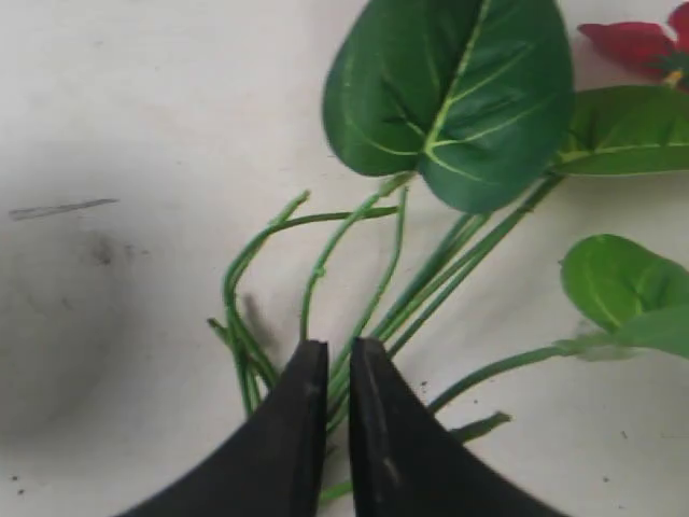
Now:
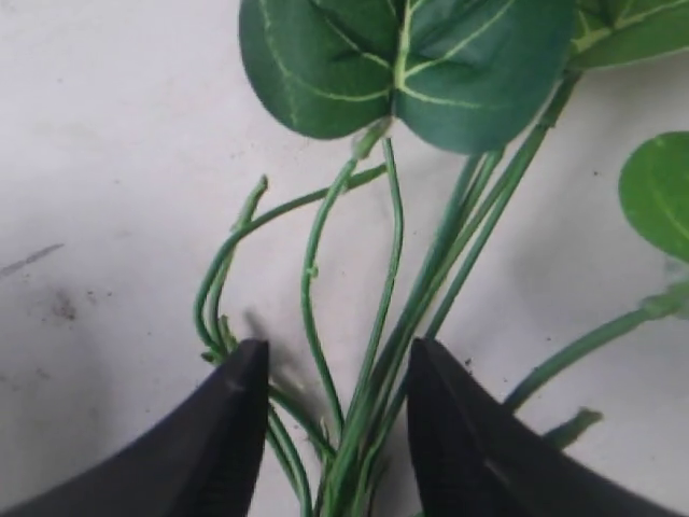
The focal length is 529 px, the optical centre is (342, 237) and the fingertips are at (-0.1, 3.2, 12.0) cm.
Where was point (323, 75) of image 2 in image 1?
[374, 129]
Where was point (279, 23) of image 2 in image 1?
[355, 85]
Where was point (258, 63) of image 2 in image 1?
[331, 108]
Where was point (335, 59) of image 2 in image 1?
[386, 121]
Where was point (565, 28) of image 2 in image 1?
[555, 143]
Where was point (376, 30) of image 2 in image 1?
[421, 109]
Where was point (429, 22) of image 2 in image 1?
[460, 113]
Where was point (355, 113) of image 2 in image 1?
[389, 162]
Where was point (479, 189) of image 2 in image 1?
[460, 245]
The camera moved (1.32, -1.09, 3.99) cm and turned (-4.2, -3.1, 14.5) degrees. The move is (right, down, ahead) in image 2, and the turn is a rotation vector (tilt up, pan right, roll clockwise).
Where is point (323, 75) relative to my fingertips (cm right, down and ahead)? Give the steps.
Same point in image 1: (374, 129)
Lens distortion: small
With the camera's turn undone = (374, 129) rotated by (4.2, 3.1, -14.5) degrees = (370, 80)
Disparity in x = 370 − 323 = 47 px
Pixels from centre = 370 − 342 = 28 px
Depth = (focal length × move right − pixels from centre × move ahead) ÷ disparity = (529 × 1.32 − 28 × 3.99) ÷ 47 = (698.28 − 111.72) ÷ 47 = 586.56 ÷ 47 = 12.5 cm
Right of the camera = (x − centre x) × depth ÷ focal length = (323 − 342) × 12.5 ÷ 529 = -0.4 cm
Down from the camera = (y − centre y) × depth ÷ focal length = (75 − 237) × 12.5 ÷ 529 = -3.8 cm
Offset = (right, down, depth) − fingertips = (-0.4, -3.8, 12.5) − (-0.1, 3.2, 12.0) = (-0.3, -7.0, 0.5) cm
Between the fingers? no
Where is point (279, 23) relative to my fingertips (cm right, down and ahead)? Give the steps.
Same point in image 1: (355, 85)
Lens distortion: small
With the camera's turn undone = (355, 85) rotated by (4.2, 3.1, -14.5) degrees = (340, 40)
Disparity in x = 340 − 279 = 61 px
Pixels from centre = 340 − 342 = -2 px
Depth = (focal length × move right − pixels from centre × move ahead) ÷ disparity = (529 × 1.32 − (-2) × 3.99) ÷ 61 = (698.28 − (-7.98)) ÷ 61 = 706.26 ÷ 61 = 11.6 cm
Right of the camera = (x − centre x) × depth ÷ focal length = (279 − 342) × 11.6 ÷ 529 = -1.4 cm
Down from the camera = (y − centre y) × depth ÷ focal length = (23 − 237) × 11.6 ÷ 529 = -4.7 cm
Offset = (right, down, depth) − fingertips = (-1.4, -4.7, 11.6) − (-0.1, 3.2, 12.0) = (-1.3, -7.9, -0.4) cm
Between the fingers? no
